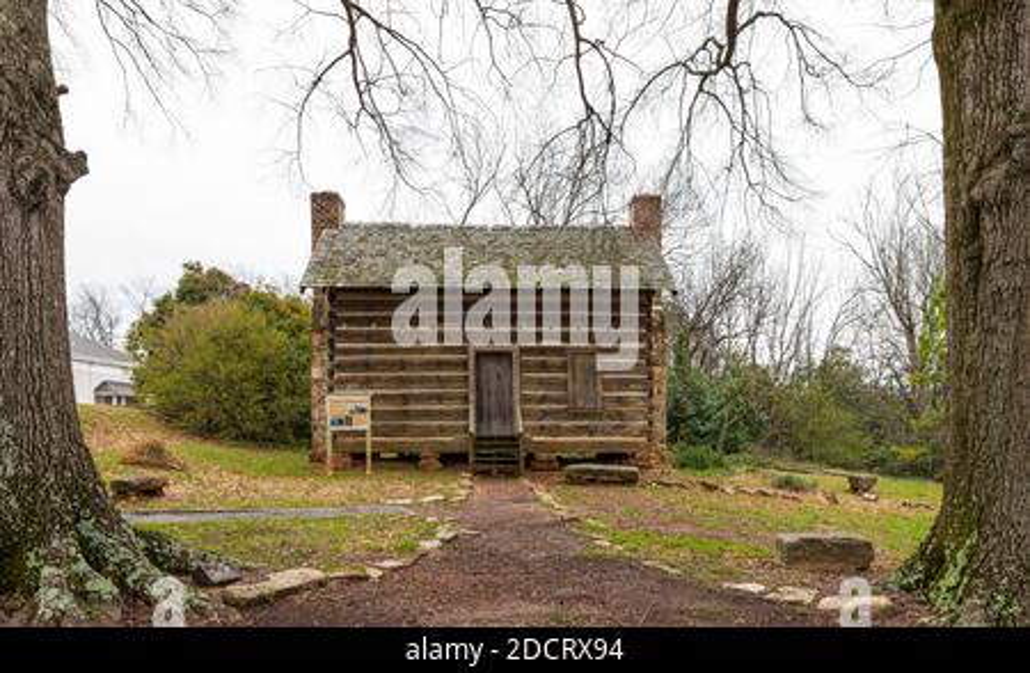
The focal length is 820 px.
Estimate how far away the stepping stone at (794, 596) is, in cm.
590.2
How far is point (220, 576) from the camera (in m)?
5.719
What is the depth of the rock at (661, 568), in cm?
699.2
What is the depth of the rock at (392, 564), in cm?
689.1
